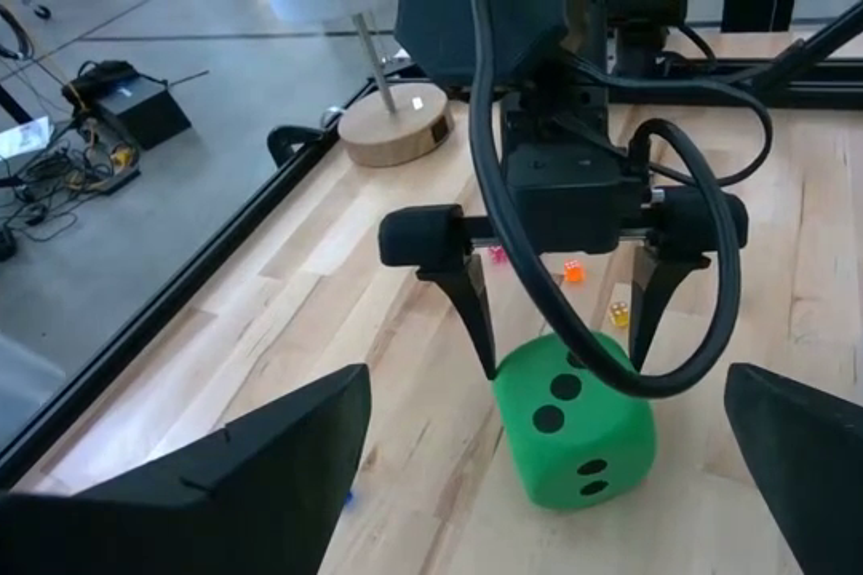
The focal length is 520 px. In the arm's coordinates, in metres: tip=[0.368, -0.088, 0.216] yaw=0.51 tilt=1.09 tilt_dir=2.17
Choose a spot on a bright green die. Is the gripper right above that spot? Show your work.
Bright green die: at (580, 425)
Spot straight below the gripper: below the picture
Gap right in the picture ≈ 0.005 m
Gap up in the picture ≈ 0.070 m
Picture right, in the arm's axes = (cos(yaw), sin(yaw)) = (cos(0.51), sin(0.51)) = (0.873, 0.488)
Picture up, in the arm's axes = (-sin(yaw), cos(yaw)) = (-0.488, 0.873)
Move = gap right × picture right + gap up × picture up = 0.005 × (0.873, 0.488) + 0.070 × (-0.488, 0.873) = (-0.030, 0.064) m
Target = tip + move = (0.368, -0.088) + (-0.030, 0.064) = (0.338, -0.024) m
Length of the move = √((-0.030)² + 0.064²) = 0.071 m
Lined up (within 0.02 m)? 0.071 ≥ 0.02, so no
